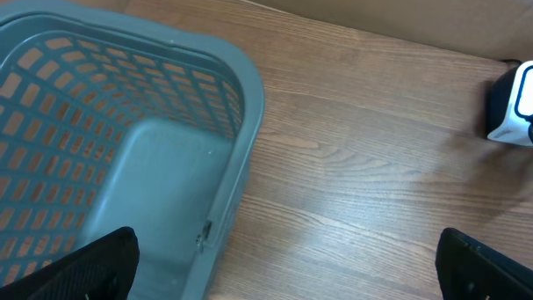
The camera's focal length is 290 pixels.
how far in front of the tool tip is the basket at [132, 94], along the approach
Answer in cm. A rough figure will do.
The forward offset of the basket at [132, 94] from the gripper's fingertips along the tool axis is 34 cm.
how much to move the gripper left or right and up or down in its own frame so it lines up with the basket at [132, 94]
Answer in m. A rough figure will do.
The alignment correction needed for the basket at [132, 94] in the tool frame is 0.22 m left and 0.05 m down.
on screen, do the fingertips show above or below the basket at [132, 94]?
The fingertips appear below the basket at [132, 94] in the frame.
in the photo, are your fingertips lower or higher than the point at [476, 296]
The fingertips are higher in the photo.
